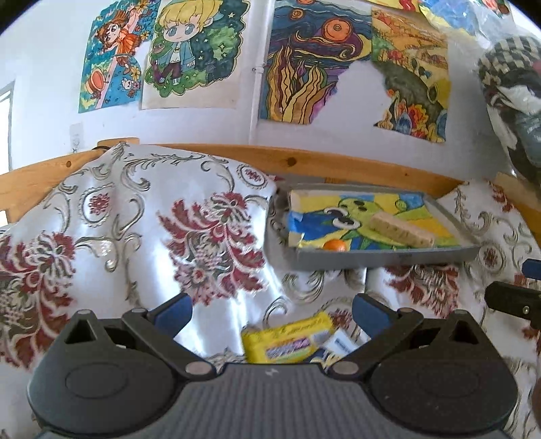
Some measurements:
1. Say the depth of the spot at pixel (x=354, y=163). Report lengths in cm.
52.9 centimeters
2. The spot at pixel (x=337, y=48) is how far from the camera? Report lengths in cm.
47.9 centimeters
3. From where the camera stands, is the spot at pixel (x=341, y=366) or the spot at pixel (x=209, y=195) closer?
the spot at pixel (x=341, y=366)
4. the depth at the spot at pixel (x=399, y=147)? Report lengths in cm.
57.5 centimeters
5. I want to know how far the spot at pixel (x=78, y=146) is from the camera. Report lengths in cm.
55.8 centimeters
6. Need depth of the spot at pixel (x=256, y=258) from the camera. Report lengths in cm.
33.8 centimeters
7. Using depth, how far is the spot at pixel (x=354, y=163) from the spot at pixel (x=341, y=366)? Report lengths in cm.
53.6 centimeters
